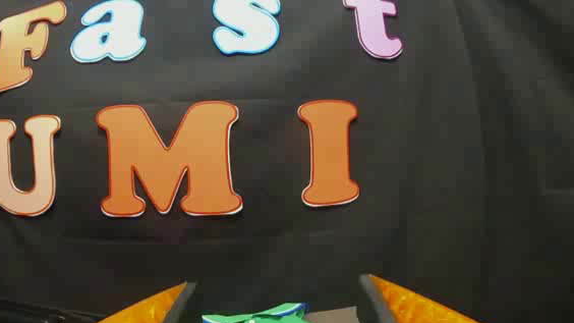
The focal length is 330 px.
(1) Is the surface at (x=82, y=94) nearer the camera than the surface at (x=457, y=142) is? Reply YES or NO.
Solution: YES
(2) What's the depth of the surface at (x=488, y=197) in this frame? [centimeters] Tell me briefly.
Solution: In camera coordinates, the surface at (x=488, y=197) has a depth of 93.1 centimeters.
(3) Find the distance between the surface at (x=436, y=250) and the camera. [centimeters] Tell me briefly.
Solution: Measured from the camera, the surface at (x=436, y=250) is 91.9 centimeters away.
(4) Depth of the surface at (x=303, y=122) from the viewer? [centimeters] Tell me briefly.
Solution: The camera sees the surface at (x=303, y=122) at a depth of 86.8 centimeters.
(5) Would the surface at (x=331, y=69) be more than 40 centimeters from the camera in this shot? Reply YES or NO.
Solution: YES
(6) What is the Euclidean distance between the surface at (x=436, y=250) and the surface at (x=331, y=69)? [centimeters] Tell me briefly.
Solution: The estimated distance from the surface at (x=331, y=69) to the surface at (x=436, y=250) is 70.6 centimeters.
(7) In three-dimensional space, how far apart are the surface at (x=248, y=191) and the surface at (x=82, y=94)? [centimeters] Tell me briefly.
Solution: Taking depth into account, the surface at (x=248, y=191) and the surface at (x=82, y=94) are 56.0 centimeters apart.
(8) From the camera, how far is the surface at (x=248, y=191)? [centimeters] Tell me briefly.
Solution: The distance between the lens and the surface at (x=248, y=191) is 83.9 centimeters.
